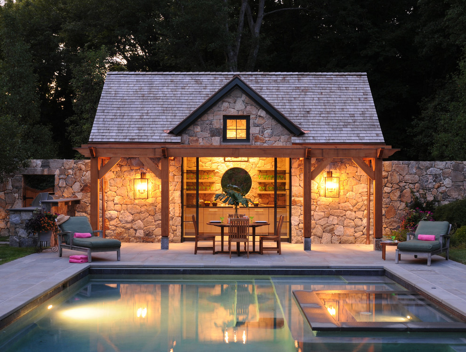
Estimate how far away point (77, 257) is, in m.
10.42
